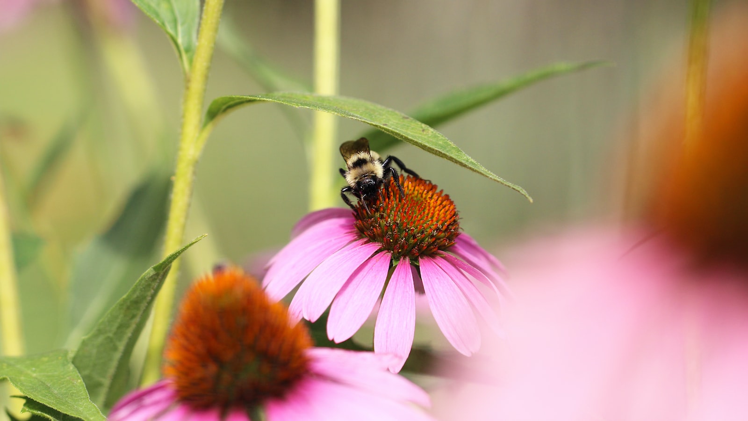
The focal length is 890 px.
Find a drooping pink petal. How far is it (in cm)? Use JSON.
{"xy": [366, 373], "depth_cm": 17.6}
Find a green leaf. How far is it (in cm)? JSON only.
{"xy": [367, 117], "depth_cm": 18.4}
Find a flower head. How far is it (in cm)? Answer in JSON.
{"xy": [391, 261], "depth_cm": 22.1}
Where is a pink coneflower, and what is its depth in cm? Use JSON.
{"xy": [263, 366], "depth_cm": 18.4}
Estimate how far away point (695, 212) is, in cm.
21.3
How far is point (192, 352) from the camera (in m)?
0.19
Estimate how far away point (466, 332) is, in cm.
19.1
